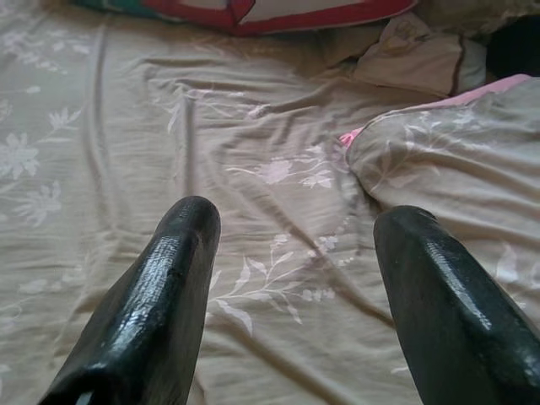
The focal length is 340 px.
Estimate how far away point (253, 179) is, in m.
0.517
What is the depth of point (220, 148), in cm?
54.9
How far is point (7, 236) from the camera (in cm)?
40.1
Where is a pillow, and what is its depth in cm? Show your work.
Pixel: (411, 58)
Opposite edges: (417, 90), (428, 28)
Span in pixels = √((428 - 417)² + (90 - 28)²) = 63 px
Physical span ≈ 14.4 cm
Depth = focal length × physical span / span in pixels = 340 × 14.4 / 63 = 77.7 cm
